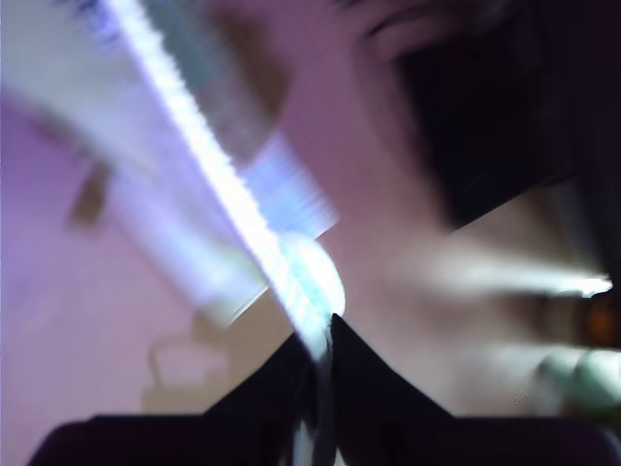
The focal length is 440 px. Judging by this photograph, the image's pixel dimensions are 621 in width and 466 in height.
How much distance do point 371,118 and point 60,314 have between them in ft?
0.98

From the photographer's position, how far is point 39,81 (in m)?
0.29

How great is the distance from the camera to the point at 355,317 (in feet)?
1.28

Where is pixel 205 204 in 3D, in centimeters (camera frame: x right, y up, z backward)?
(-8.6, 2.4, -33.7)

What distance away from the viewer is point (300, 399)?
0.09 m

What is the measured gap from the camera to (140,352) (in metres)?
0.31

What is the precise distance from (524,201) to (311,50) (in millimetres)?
294

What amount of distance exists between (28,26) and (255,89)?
0.16 m

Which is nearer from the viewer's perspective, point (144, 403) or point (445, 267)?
point (144, 403)

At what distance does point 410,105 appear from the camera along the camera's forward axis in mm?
433

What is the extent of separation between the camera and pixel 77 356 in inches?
11.53

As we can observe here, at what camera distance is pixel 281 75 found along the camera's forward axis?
37.3 cm

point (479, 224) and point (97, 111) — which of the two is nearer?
point (97, 111)

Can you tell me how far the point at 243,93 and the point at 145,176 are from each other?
10.4 centimetres

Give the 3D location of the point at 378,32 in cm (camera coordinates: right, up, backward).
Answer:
(5.9, 19.3, -42.0)

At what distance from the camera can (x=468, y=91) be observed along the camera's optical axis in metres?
0.46

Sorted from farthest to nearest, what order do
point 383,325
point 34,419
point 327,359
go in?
point 383,325
point 34,419
point 327,359

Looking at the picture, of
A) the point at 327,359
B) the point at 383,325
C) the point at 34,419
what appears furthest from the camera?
the point at 383,325

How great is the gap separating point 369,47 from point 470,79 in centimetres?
12.2

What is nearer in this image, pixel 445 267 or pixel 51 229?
pixel 51 229

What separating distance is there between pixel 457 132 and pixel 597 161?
5.24 inches

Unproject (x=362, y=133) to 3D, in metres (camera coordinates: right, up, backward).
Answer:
(0.042, 0.095, -0.407)

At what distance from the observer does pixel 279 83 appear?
0.37 m
